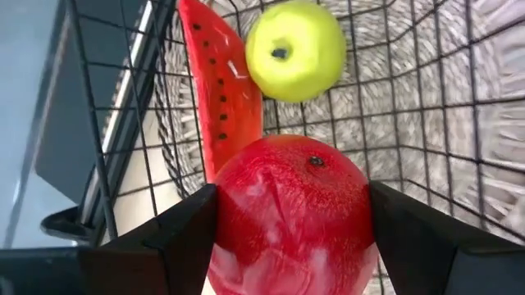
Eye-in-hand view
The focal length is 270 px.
Would it be incorrect to say the yellow-green apple seen at (296, 50) sits farther from the lens than the red apple seen at (289, 215)? No
Moving the red apple seen at (289, 215) and the yellow-green apple seen at (296, 50) only sideways so that one eclipses the other as seen from the camera, which gets eclipsed, the red apple seen at (289, 215) or the yellow-green apple seen at (296, 50)? The yellow-green apple
